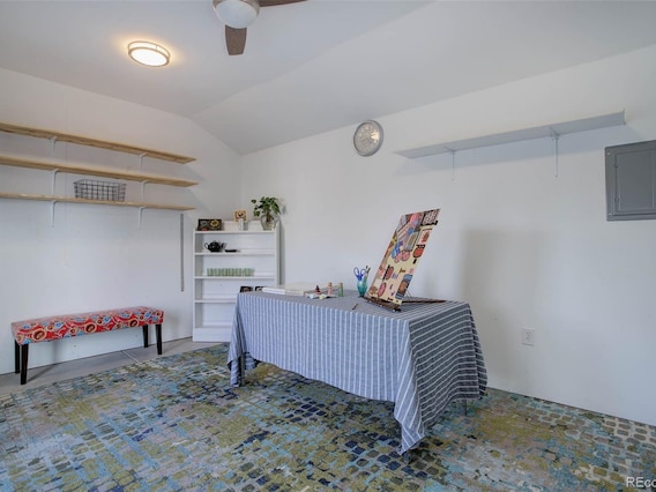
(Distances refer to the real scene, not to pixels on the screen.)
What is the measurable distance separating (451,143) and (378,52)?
888 millimetres

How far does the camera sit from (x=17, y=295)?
10.6 feet

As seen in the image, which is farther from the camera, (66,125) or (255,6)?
(66,125)

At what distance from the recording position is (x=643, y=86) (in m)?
2.23

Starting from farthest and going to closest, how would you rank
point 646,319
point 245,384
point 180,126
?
point 180,126 > point 245,384 > point 646,319

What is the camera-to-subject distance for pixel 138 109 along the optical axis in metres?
3.97

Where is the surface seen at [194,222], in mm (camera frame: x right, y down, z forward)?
(-1674, -298, 4513)

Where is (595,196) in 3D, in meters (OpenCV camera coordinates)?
(1.80, -0.33, 2.39)

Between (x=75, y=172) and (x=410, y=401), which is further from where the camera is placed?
(x=75, y=172)

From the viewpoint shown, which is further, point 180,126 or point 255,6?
point 180,126

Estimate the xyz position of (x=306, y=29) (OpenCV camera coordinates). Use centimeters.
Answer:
(-15, -155, 256)

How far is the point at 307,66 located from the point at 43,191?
272cm

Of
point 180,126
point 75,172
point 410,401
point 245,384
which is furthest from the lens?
point 180,126

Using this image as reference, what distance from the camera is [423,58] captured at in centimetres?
267

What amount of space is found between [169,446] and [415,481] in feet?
4.35

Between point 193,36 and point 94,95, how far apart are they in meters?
1.71

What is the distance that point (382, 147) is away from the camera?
346 cm

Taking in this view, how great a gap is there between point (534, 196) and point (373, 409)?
191 cm

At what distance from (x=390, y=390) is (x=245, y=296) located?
4.57 ft

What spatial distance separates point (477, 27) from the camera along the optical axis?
7.62 feet

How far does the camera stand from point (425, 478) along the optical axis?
1691 mm

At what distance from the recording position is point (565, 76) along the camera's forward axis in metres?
2.49

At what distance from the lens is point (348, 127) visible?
147 inches
